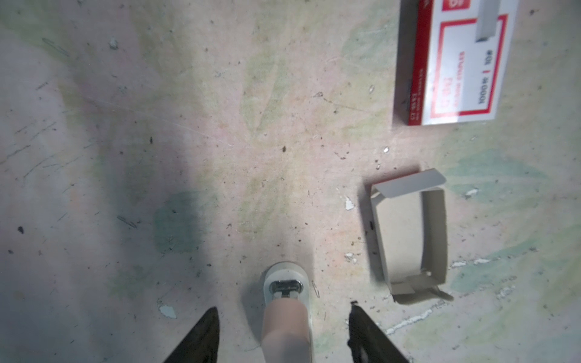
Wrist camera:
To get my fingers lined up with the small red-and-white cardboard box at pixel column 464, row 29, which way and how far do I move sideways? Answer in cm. right by 7.0 centimeters
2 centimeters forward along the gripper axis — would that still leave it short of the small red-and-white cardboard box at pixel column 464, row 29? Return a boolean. true
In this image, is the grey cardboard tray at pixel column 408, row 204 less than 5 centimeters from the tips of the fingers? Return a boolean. false
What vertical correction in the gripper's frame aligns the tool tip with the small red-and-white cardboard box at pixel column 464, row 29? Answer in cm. up by 10.6 centimeters
